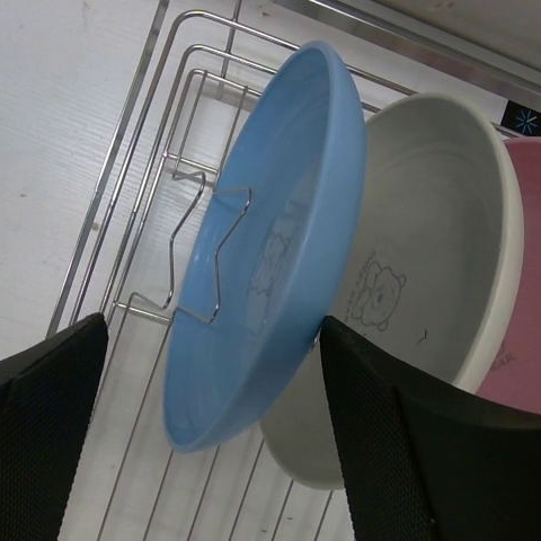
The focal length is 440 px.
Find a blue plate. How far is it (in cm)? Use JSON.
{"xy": [264, 259], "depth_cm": 23.7}
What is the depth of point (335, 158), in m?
0.14
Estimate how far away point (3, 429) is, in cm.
8.3
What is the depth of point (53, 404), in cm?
10.6
